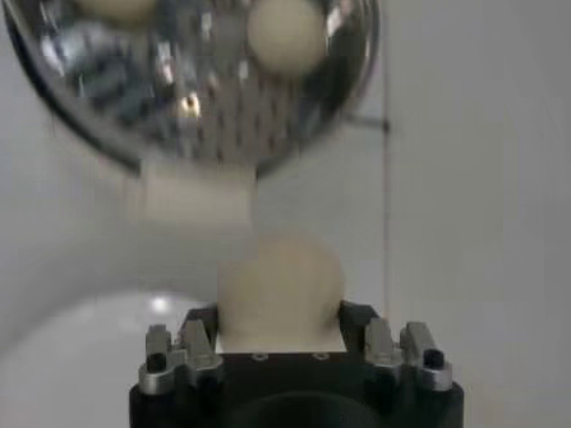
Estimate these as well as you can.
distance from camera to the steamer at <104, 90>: 0.33 metres
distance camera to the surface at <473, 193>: 0.52 metres
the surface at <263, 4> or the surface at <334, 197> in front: The surface at <263, 4>
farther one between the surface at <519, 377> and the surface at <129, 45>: The surface at <519, 377>
